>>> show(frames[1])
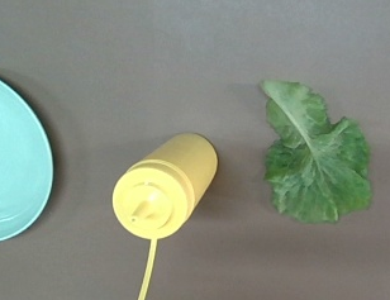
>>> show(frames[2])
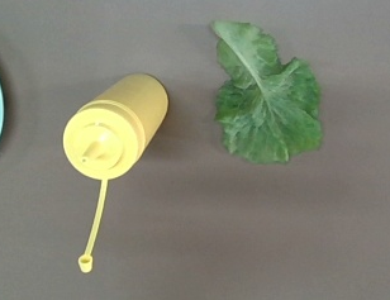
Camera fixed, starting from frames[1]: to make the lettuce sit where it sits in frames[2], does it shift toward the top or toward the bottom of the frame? toward the top
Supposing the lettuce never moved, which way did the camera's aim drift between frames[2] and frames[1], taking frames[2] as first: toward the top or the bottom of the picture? the top
